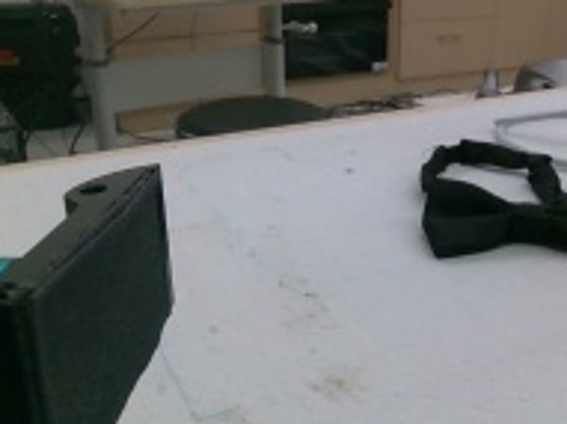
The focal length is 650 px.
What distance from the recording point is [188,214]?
13.25 inches

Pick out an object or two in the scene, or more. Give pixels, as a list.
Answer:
- black bow tie (532,209)

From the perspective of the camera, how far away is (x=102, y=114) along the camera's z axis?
1789 mm

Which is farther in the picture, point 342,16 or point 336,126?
point 342,16

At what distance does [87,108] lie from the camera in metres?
2.605

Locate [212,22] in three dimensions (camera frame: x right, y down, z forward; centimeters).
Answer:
(-26.6, -72.4, 245.8)

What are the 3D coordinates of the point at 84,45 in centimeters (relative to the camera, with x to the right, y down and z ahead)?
(-53.5, -45.5, 179.9)

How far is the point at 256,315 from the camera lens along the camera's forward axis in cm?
25.0

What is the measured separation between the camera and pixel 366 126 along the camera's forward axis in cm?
47.6

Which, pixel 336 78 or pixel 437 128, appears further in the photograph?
pixel 336 78

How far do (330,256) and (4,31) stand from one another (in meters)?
2.426

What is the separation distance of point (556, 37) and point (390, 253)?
10.862 feet

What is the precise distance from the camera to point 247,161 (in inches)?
16.13

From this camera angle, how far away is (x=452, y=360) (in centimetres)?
21.8

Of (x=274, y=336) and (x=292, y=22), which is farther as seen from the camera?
(x=292, y=22)

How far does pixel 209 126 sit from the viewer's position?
1262 millimetres

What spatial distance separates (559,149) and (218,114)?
98.4 cm

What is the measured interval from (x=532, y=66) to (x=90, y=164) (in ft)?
7.888
